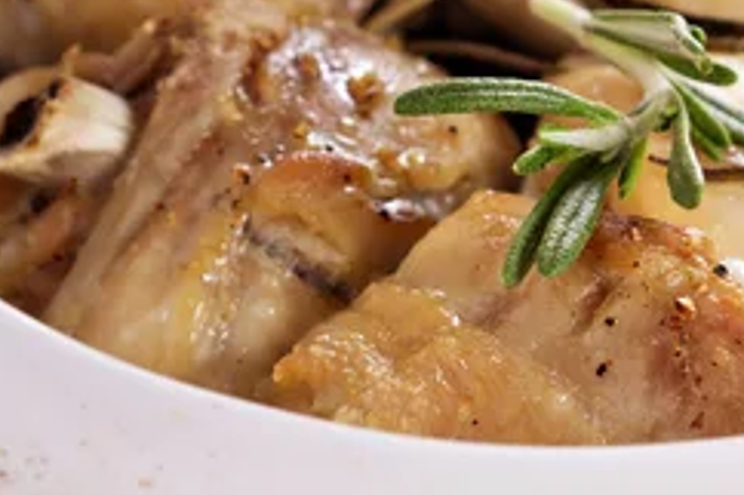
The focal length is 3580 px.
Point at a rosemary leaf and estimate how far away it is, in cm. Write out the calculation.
Pixel: (499, 99)
Edges: (398, 96), (619, 115)
Size in the image = √((619 − 398)² + (115 − 96)²) = 222 px
Real size ≈ 2.7 cm
Distance = focal length × real size / size in the image = 3580 × 2.7 / 222 = 43.5 cm
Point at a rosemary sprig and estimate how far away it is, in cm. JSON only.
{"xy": [616, 130], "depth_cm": 43.2}
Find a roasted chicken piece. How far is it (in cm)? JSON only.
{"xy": [579, 342], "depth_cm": 42.6}
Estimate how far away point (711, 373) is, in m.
0.418
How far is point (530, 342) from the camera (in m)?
0.428
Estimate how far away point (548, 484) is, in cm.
38.9
